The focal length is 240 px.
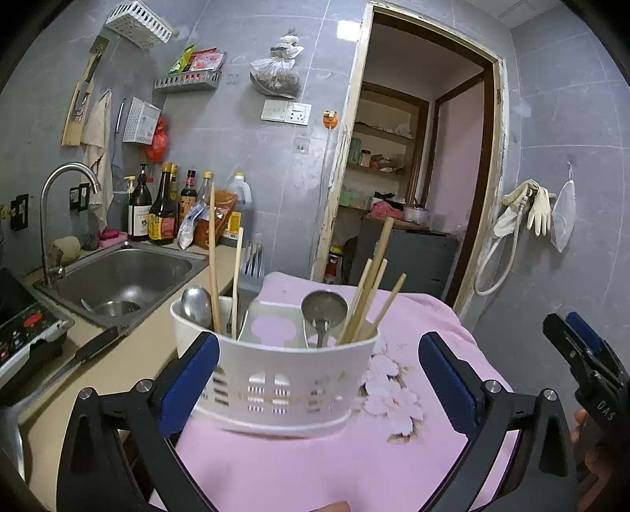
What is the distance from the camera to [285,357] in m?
0.17

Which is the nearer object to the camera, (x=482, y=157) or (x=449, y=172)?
(x=482, y=157)

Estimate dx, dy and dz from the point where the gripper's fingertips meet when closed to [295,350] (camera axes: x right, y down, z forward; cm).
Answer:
(-1.5, 2.7, 3.9)

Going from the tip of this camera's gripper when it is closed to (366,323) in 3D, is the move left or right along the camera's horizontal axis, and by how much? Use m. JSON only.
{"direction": "right", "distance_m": 0.049}

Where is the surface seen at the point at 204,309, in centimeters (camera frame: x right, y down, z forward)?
(-10.4, 4.0, 20.5)

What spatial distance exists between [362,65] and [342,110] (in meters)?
0.24

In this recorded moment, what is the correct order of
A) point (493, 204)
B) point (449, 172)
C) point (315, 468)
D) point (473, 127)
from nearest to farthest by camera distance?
point (315, 468) → point (493, 204) → point (473, 127) → point (449, 172)

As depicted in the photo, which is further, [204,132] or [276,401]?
[204,132]

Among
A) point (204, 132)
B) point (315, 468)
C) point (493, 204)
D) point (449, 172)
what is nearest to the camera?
point (315, 468)

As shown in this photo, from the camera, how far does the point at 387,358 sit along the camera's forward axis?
0.37m

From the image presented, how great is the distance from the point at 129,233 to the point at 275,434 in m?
0.79

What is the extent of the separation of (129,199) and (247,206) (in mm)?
443

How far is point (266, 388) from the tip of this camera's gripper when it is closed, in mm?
92

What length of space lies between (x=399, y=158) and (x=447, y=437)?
2272 mm

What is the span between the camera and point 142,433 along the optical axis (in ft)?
0.14

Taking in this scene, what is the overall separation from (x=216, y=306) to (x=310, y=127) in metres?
0.77

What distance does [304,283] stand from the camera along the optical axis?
1.916 ft

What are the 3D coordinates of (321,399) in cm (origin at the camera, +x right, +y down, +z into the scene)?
(0.5, 12.2, 19.6)

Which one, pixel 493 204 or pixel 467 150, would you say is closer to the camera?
pixel 493 204

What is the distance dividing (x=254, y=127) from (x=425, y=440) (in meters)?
0.96

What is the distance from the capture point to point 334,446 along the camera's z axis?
0.20m

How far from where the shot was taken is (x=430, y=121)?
1759 mm

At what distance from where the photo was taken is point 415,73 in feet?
5.18

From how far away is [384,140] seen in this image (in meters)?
1.99

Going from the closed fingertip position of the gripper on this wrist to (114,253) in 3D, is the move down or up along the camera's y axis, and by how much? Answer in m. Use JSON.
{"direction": "up", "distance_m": 0.071}

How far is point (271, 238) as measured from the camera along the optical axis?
883 millimetres

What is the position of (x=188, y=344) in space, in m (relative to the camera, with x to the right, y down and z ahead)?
(-0.106, 0.065, 0.172)
